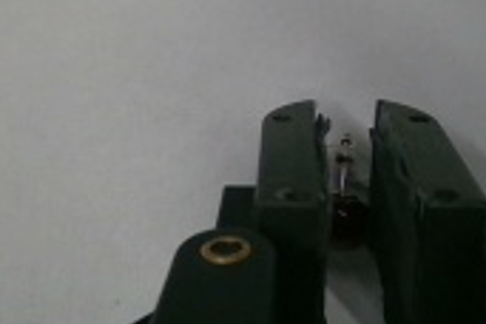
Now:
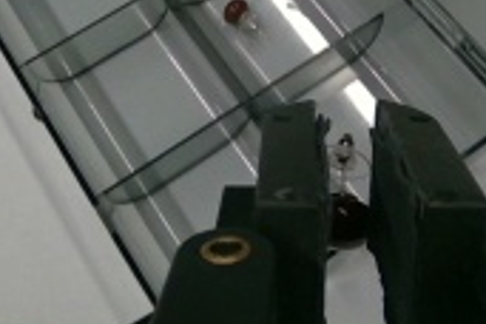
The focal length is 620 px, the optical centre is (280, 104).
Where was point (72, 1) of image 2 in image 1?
out of view
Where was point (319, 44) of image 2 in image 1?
out of view
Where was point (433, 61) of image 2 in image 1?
out of view
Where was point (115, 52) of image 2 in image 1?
out of view
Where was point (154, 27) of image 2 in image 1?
out of view
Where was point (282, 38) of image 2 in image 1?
out of view
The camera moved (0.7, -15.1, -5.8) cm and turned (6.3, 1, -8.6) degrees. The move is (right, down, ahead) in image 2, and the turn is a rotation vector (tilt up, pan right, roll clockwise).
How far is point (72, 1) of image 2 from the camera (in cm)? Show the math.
Match in image 1: out of view, so can't triangulate
Depth ≈ 26.3 cm
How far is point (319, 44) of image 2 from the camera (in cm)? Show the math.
Match in image 1: out of view, so can't triangulate
Depth ≈ 25.1 cm
